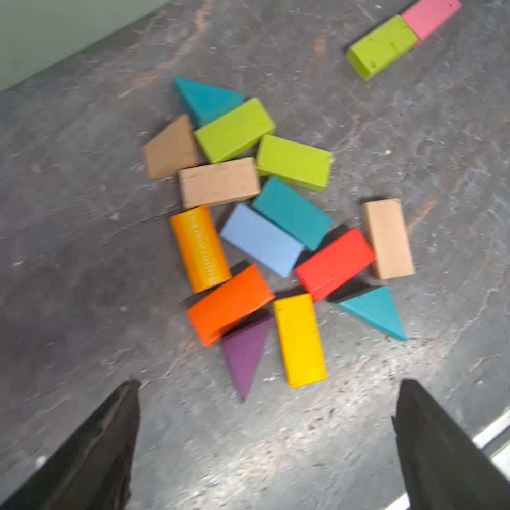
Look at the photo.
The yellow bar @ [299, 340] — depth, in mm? 256 millimetres
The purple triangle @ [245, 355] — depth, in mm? 238 millimetres
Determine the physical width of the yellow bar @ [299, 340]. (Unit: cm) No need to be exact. 3 centimetres
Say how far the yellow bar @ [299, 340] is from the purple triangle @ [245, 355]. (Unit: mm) 42 millimetres
